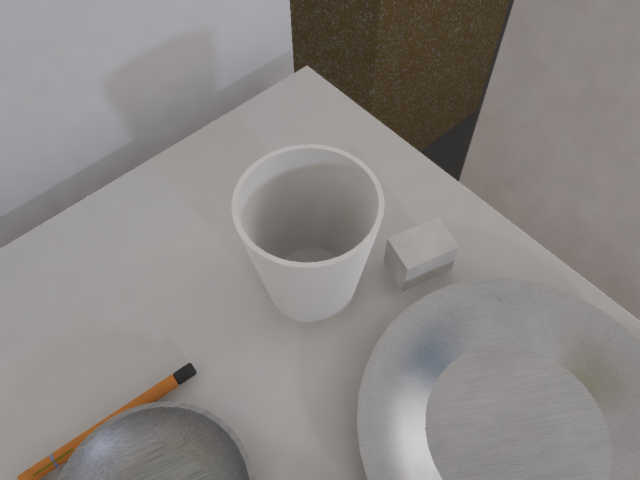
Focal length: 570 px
1. Which is the far one, the cup at (308, 226) or pixel (209, 433)?
The cup at (308, 226).
2. Which is the far one, pixel (402, 97) or pixel (566, 261)?
Pixel (402, 97).
3. Which is the far one, pixel (504, 183) or pixel (333, 312)?
Pixel (504, 183).
4. Is pixel (504, 303) nearer than 20 cm to the camera or not? Answer yes or no.
No.
5. Please report the distance between the lens and pixel (477, 376). (Unit: cm)
About 34.3 cm.
6. Estimate the true distance between pixel (504, 183) and the cup at (308, 226). (Unit: cm)
About 63.0 cm.
